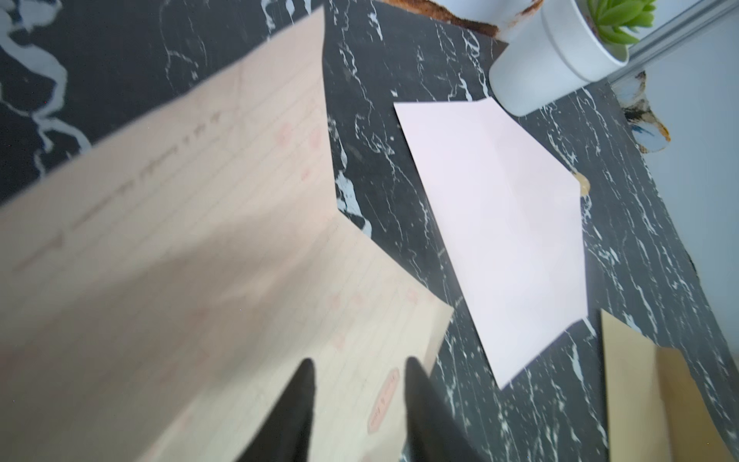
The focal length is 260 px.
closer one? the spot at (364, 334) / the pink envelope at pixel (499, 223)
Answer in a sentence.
Between the spot at (364, 334) and the pink envelope at pixel (499, 223), the one closer to the camera is the spot at (364, 334).
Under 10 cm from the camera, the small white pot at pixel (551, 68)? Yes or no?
no
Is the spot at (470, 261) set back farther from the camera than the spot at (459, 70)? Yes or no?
no
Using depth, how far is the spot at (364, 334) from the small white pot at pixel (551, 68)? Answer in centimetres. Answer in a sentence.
As the crow flies, the spot at (364, 334) to the small white pot at pixel (551, 68) is 27.1 cm.
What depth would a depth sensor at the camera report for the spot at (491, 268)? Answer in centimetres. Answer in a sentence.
The camera is separated from the spot at (491, 268) by 21.2 cm.
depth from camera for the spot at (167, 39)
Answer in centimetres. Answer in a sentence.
The estimated depth of the spot at (167, 39) from the camera is 14.9 cm.
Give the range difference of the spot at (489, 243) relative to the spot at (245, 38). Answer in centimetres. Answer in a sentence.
The depth of the spot at (489, 243) exceeds that of the spot at (245, 38) by 4.7 cm.
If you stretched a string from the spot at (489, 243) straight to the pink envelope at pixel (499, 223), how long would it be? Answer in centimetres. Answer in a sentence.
The distance from the spot at (489, 243) to the pink envelope at pixel (499, 223) is 2.4 cm.
